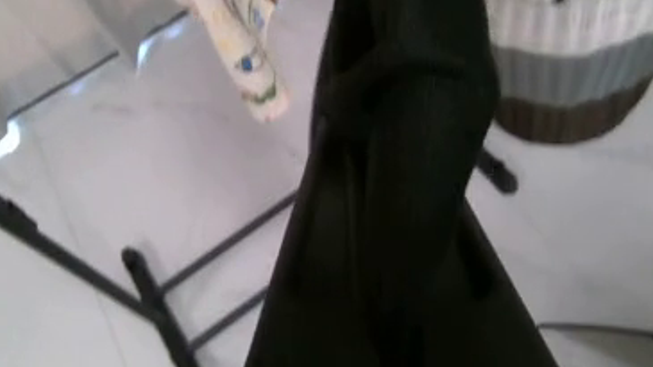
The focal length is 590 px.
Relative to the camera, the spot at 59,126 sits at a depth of 1.50 m.
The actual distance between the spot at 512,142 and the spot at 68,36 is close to 1.04 m.
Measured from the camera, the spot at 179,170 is 1.37 m away.
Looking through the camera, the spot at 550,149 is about 1.23 m away.
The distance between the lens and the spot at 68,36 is 1.33 m.
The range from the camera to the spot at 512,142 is 1.25 m.
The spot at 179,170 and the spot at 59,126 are 0.39 m apart.
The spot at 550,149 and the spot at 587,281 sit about 0.29 m from each other.
